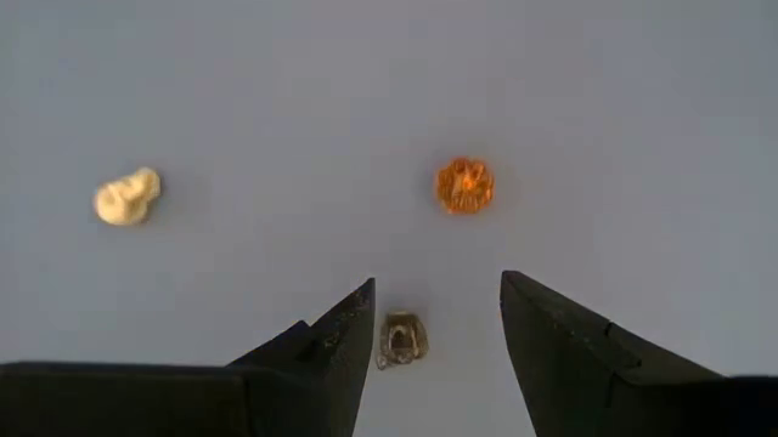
<question>Would a ruler show the orange pumpkin at pixel column 463, row 183 as wider than 38 millimetres? Reply YES or NO.</question>
<answer>NO</answer>
<question>Find the distance between the orange pumpkin at pixel column 463, row 183 and the camera. Answer in millimeters. Number only.</question>
<answer>154</answer>
<question>Along the viewing direction, how far away is the white skull at pixel column 125, row 198, in millimeters? Number only.</question>
<answer>144</answer>
<question>What is the Euclidean distance between the white skull at pixel column 125, row 198 and the dark skull at pixel column 399, row 338, in millimeters? Number only.</question>
<answer>115</answer>
